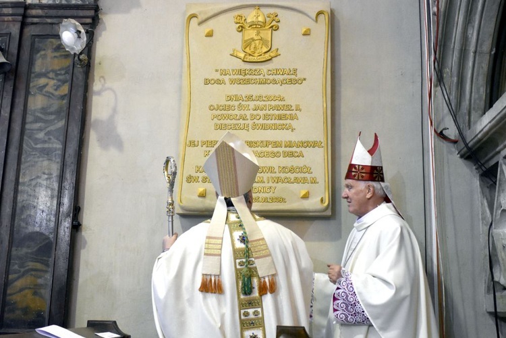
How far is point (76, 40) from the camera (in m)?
5.13
